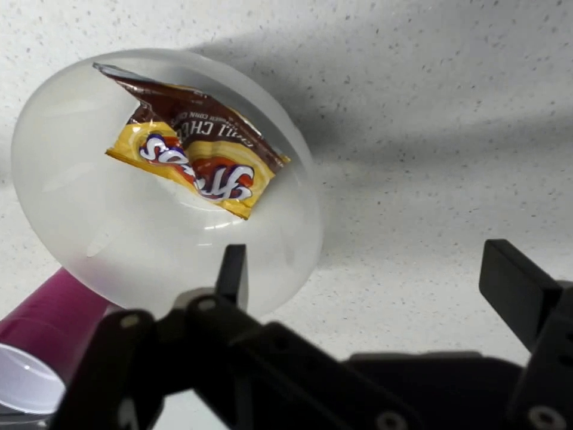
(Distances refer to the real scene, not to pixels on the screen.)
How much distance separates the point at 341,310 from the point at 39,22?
1.121 ft

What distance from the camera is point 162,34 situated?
0.296 meters

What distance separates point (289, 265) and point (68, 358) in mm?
206

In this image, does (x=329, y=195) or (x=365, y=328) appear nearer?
(x=329, y=195)

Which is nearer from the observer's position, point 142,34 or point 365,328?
point 142,34

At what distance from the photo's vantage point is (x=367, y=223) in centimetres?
36.0

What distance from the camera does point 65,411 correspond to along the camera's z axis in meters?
0.079

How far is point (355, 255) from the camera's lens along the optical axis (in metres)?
0.382

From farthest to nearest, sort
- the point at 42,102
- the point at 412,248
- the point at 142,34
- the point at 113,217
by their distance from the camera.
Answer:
the point at 412,248
the point at 113,217
the point at 142,34
the point at 42,102

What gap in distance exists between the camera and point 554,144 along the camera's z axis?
0.988 feet

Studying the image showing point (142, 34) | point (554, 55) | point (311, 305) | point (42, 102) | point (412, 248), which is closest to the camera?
point (42, 102)

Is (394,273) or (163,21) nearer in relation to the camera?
(163,21)

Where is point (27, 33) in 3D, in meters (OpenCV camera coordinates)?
(-0.186, -0.130, 0.309)

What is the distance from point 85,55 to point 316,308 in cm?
29.3

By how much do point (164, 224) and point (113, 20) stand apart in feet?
0.531

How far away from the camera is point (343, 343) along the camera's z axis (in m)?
0.449

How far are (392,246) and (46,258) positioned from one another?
33.9 cm

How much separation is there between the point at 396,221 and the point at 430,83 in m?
0.114

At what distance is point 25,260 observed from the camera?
1.460 ft

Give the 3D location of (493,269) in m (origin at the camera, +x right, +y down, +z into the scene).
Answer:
(0.072, 0.019, 0.152)

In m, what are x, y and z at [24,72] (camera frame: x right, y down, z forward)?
(-0.198, -0.108, 0.327)

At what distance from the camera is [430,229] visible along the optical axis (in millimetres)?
355

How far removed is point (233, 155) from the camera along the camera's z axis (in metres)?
0.241
